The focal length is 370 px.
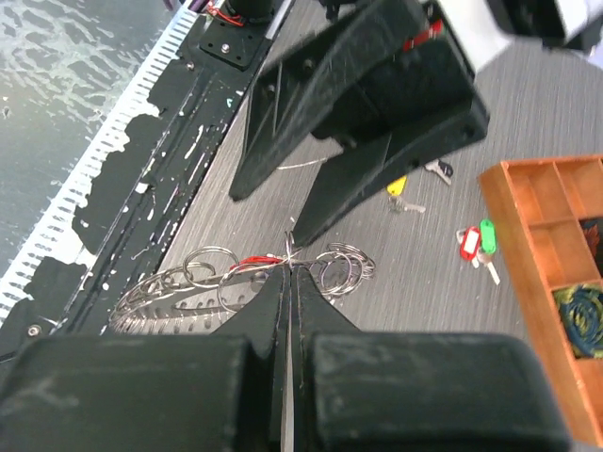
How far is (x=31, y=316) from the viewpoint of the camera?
0.35 m

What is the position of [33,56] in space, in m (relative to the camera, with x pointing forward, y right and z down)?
(0.431, -0.309, -0.205)

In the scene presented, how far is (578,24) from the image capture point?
146mm

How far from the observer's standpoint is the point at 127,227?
1.315 ft

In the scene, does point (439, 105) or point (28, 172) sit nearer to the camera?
point (439, 105)

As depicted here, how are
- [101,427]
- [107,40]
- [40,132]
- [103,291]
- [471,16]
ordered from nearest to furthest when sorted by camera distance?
[101,427] < [471,16] < [103,291] < [40,132] < [107,40]

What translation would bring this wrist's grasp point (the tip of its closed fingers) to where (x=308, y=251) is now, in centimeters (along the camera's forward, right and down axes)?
(29.1, 1.7, 0.8)

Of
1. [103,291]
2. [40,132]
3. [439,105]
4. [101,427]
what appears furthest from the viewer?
[40,132]

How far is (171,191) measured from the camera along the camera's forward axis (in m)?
0.42

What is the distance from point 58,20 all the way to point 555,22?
20.83 inches

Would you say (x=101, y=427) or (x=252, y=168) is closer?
(x=101, y=427)

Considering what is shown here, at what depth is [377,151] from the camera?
0.21 m

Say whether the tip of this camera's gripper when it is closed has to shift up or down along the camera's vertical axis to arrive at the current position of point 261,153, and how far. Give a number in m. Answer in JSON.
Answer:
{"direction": "up", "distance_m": 0.056}

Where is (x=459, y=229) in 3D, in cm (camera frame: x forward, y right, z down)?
(49.8, 22.0, -0.1)

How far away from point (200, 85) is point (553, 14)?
0.41 m

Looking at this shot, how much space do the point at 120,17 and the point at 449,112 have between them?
0.47 meters

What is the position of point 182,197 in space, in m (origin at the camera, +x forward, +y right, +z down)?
(0.425, -0.131, -0.038)

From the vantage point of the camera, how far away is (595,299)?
1.494 feet

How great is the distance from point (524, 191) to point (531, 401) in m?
0.60

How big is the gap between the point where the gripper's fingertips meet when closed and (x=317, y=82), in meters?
0.09

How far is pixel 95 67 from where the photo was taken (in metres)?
0.44

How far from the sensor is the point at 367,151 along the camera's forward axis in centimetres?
22.1

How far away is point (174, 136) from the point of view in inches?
17.46

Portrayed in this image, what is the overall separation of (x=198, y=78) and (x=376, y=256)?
320mm

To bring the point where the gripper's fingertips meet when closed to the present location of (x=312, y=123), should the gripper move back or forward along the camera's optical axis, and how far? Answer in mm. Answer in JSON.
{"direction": "forward", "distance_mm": 31}

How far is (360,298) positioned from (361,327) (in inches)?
1.32

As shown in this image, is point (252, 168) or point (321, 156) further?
point (321, 156)
